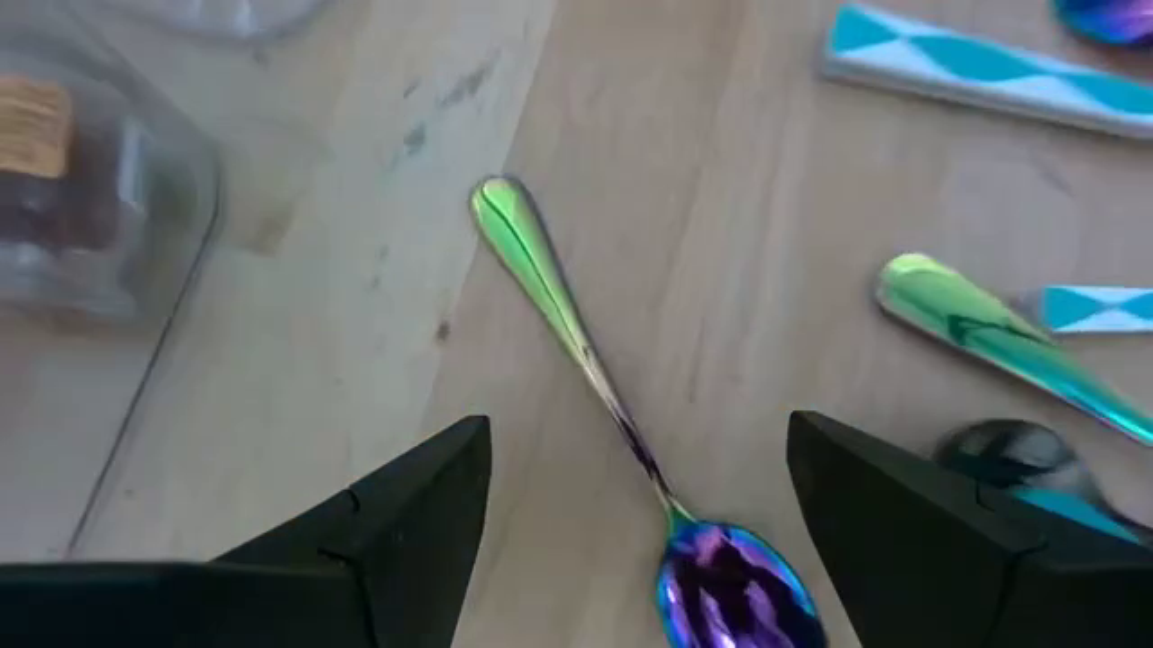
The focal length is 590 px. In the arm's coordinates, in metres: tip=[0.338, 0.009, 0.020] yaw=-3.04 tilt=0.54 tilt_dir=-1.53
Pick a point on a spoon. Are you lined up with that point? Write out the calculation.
Spoon: at (595, 380)
Where the gripper would land: (621, 433)
Offset right in the picture ≈ -0.006 m
Offset up in the picture ≈ 0.012 m
Picture right, in the arm's axes = (cos(yaw), sin(yaw)) = (cos(-3.04), sin(-3.04)) = (-0.995, -0.101)
Picture up, in the arm's axes = (-sin(yaw), cos(yaw)) = (0.101, -0.995)
Move = offset right × picture right + offset up × picture up = -0.006 × (-0.995, -0.101) + 0.012 × (0.101, -0.995) = (0.007, -0.011) m
Goal = tip + move = (0.338, 0.009) + (0.007, -0.011) = (0.345, -0.002) m
Length of the move = √(0.007² + (-0.011)²) = 0.013 m
Lined up (within 0.02 m)? 0.013 < 0.02, so yes
